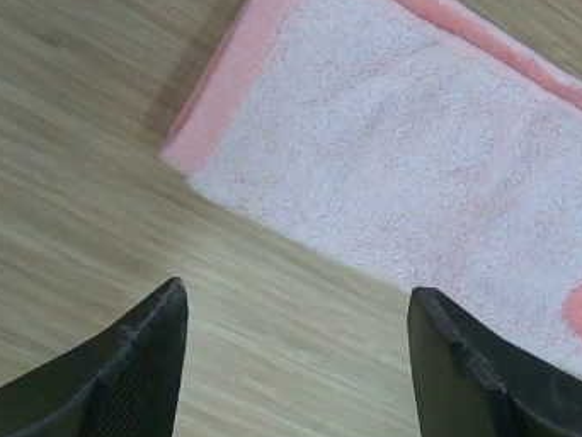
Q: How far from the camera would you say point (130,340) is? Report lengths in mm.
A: about 109 millimeters
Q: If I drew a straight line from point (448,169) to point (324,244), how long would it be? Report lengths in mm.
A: about 68 millimeters
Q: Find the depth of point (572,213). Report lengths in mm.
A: about 323 millimeters
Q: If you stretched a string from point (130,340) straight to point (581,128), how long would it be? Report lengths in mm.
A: about 270 millimeters
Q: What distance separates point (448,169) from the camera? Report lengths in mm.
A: about 308 millimeters
